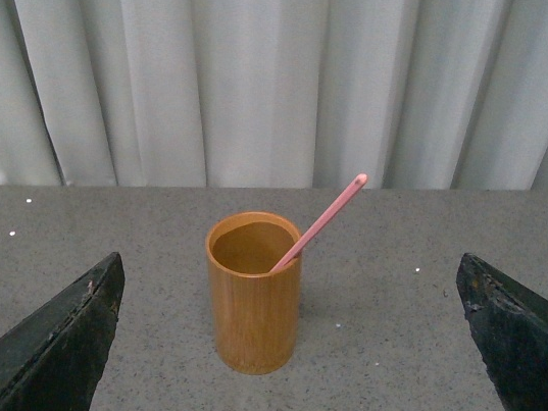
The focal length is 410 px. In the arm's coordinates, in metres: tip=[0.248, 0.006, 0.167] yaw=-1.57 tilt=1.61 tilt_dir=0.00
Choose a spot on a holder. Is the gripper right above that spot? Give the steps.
Holder: pixel (254, 301)
Where the gripper would land: below the picture
Offset right in the picture ≈ -0.010 m
Offset up in the picture ≈ 0.162 m
Picture right, in the arm's axes = (cos(yaw), sin(yaw)) = (cos(-1.57), sin(-1.57)) = (0.001, -1.000)
Picture up, in the arm's axes = (-sin(yaw), cos(yaw)) = (1.000, 0.001)
Move = offset right · picture right + offset up · picture up = -0.010 · (0.001, -1.000) + 0.162 · (1.000, 0.001) = (0.162, 0.010) m
New position = tip + move = (0.248, 0.006) + (0.162, 0.010) = (0.410, 0.016) m
Distance to move = √(0.162² + 0.010²) = 0.162 m
Lined up (within 0.02 m)? 0.162 ≥ 0.02, so no
